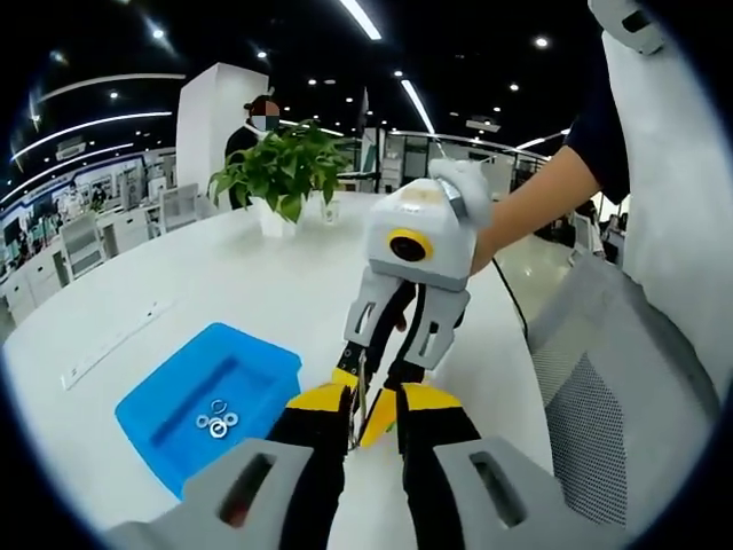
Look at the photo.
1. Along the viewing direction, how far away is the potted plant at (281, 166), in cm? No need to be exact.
50 centimetres
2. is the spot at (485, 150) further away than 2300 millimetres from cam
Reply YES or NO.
YES
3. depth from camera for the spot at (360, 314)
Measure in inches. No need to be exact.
7 inches
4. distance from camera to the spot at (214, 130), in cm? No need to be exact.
210 centimetres
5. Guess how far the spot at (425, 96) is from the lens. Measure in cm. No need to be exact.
369 centimetres
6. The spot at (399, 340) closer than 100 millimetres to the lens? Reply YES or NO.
NO
